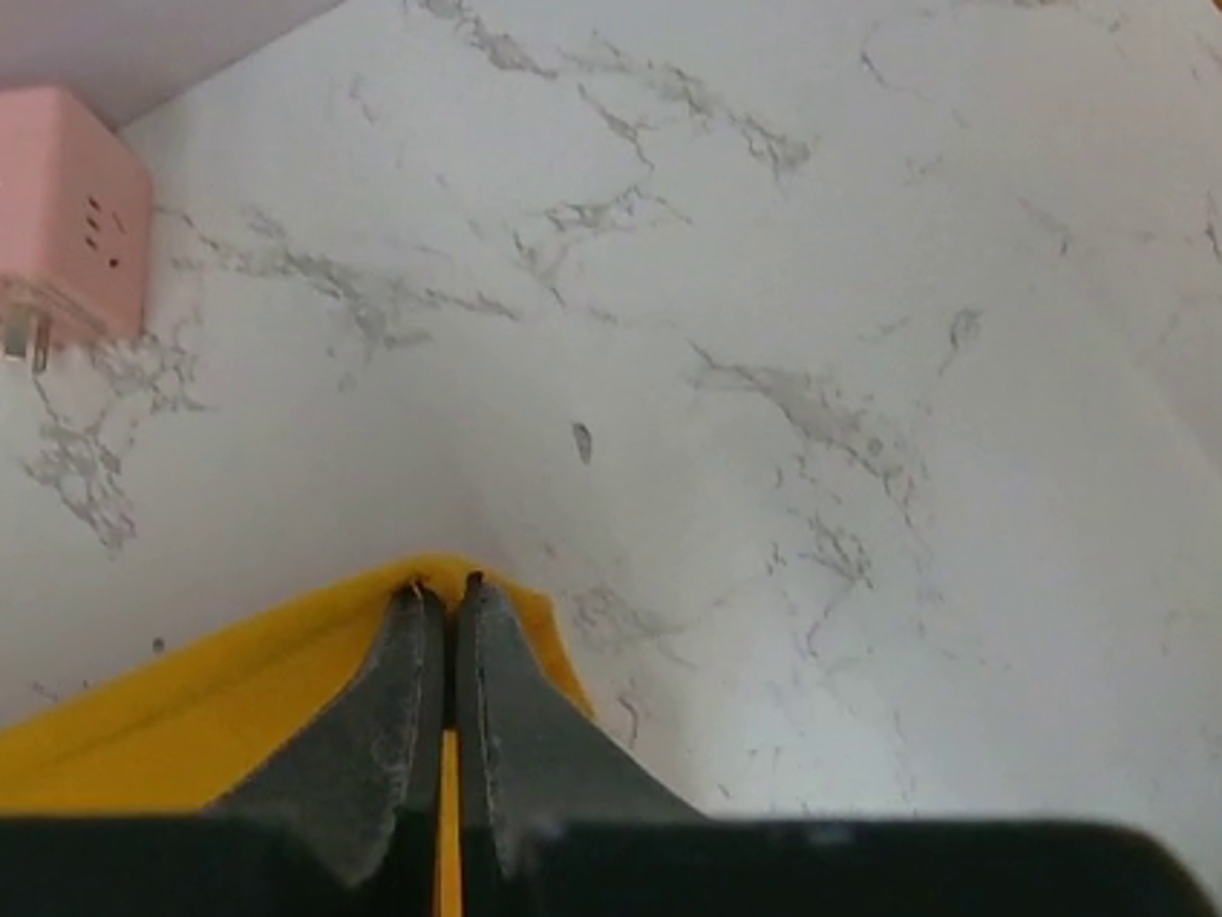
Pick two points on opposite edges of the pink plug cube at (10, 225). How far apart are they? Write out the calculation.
Physical size ≈ 7.8 cm
Opposite edges: (10, 90), (10, 359)
Apparent size = 359 − 90 = 269 px
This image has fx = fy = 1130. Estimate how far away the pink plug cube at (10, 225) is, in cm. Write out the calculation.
Distance from the camera = focal length × physical size ÷ apparent size = 1130 × 7.8 ÷ 269 = 32.8 cm
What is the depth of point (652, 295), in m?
0.34
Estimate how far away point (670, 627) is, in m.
0.31
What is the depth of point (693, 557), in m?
0.32
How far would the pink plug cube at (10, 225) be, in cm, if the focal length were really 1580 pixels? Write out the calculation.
Distance from the camera = focal length × physical size ÷ apparent size = 1580 × 7.8 ÷ 269 = 45.8 cm
